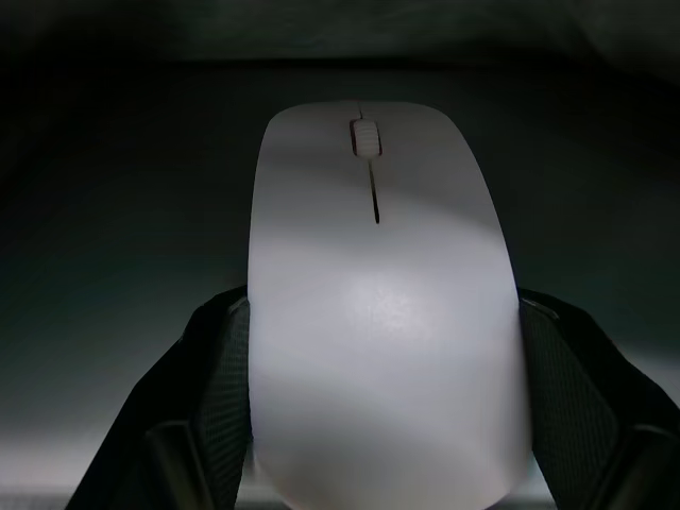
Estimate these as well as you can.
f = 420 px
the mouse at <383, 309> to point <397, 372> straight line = 1.2 cm
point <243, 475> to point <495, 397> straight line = 5.2 cm
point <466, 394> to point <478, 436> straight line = 0.8 cm
